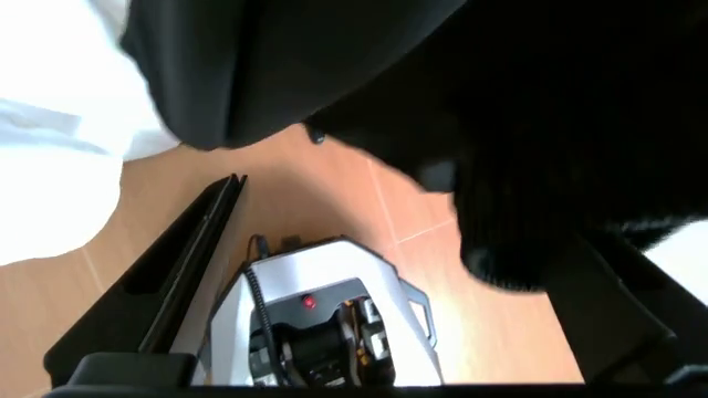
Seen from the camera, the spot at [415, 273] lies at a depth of 1.203 m.
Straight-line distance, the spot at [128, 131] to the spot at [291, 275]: 0.468 m.
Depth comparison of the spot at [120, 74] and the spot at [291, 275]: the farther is the spot at [291, 275].
